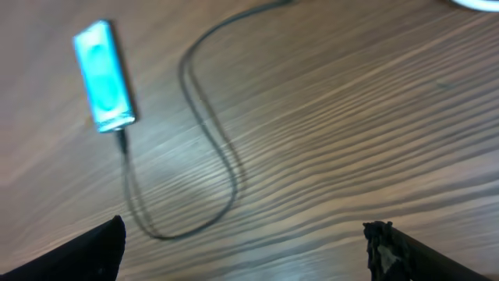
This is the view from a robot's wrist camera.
What is the Euclidean distance from the gripper fingertips to the phone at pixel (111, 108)?
331 mm

